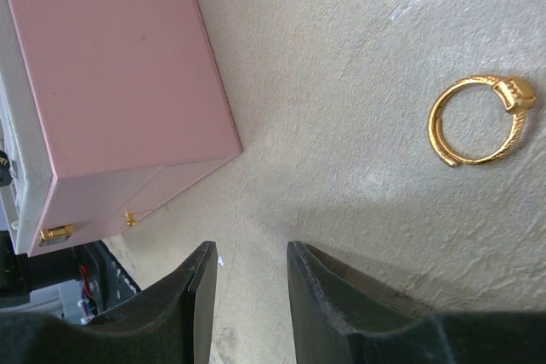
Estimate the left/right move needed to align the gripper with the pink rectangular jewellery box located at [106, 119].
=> Left: 0.053 m
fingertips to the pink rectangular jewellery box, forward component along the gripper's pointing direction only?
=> 0.028 m
